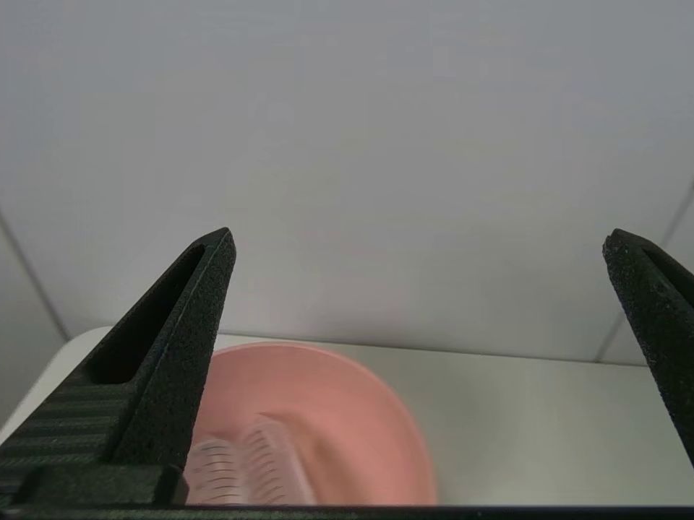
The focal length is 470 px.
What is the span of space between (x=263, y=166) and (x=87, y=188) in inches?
4.06

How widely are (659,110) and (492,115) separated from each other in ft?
0.26

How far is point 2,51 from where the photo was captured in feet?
0.74

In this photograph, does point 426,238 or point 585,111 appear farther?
point 426,238

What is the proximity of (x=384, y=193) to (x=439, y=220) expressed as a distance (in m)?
0.04

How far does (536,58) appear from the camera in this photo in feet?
0.67

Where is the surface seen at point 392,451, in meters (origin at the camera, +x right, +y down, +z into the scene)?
(0.023, 0.094, 0.227)

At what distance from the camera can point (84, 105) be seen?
0.786 ft

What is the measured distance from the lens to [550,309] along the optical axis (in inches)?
12.18

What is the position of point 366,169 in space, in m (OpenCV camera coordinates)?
(0.011, -0.049, 0.250)

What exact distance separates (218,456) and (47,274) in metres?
0.17

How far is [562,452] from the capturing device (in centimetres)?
28.6

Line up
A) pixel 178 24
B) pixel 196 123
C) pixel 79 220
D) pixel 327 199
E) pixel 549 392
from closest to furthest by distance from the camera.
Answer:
pixel 178 24, pixel 196 123, pixel 327 199, pixel 79 220, pixel 549 392

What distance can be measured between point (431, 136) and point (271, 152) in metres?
0.08

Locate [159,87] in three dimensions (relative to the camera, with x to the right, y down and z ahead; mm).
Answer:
(-90, -83, 230)

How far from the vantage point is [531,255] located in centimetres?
28.0

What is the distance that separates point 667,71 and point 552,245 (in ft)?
0.36

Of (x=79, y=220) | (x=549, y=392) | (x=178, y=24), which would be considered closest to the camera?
(x=178, y=24)

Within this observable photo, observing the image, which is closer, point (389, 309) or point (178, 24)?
point (178, 24)

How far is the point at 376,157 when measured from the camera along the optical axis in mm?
244

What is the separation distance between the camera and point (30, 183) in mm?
274

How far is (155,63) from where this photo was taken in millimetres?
222
